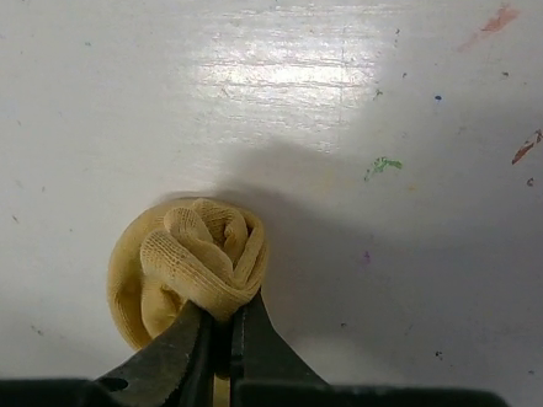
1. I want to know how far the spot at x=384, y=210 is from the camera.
Approximately 0.129 meters.
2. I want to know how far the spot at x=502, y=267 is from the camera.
Approximately 0.122 meters.
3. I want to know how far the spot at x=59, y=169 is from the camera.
Approximately 0.179 meters.
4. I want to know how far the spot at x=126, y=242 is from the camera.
Approximately 0.162 meters.
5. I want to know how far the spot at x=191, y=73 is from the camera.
Approximately 0.133 meters.
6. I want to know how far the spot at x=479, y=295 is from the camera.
Approximately 0.129 meters.
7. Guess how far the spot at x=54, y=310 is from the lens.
Approximately 0.241 meters.
